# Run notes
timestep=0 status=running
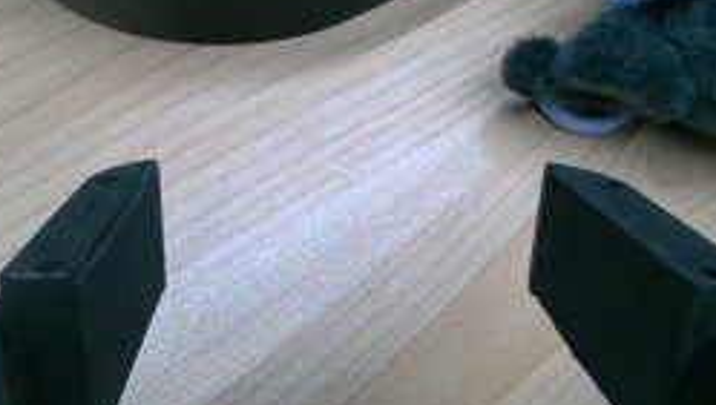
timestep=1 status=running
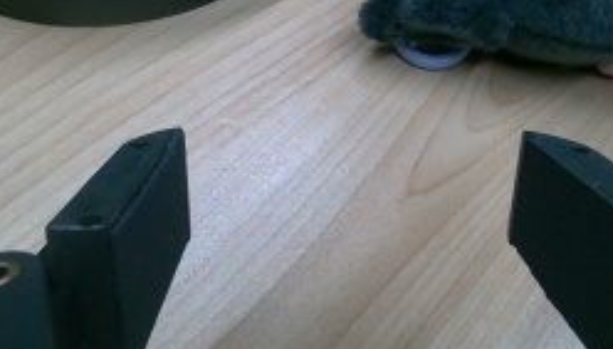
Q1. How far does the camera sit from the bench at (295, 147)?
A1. About 15.3 centimeters from the camera.

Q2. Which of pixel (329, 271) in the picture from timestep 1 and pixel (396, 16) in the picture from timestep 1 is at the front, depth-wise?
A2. That's pixel (329, 271) in the picture from timestep 1.

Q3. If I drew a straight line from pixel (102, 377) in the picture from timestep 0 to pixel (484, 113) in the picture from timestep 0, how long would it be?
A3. My estimate is 13.2 centimeters.

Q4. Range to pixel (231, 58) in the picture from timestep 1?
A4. I'd say 17.0 centimeters.

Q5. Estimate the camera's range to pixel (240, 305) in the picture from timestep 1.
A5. Pixel (240, 305) in the picture from timestep 1 sits about 12.9 centimeters away.

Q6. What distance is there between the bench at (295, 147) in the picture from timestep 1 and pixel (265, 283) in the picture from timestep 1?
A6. Best guess: 4.1 centimeters.

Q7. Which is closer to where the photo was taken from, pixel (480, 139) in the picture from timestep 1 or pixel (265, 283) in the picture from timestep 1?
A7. Pixel (265, 283) in the picture from timestep 1, by the look of it.

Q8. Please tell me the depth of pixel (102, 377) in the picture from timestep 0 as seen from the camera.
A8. Depth: 7.1 centimeters.

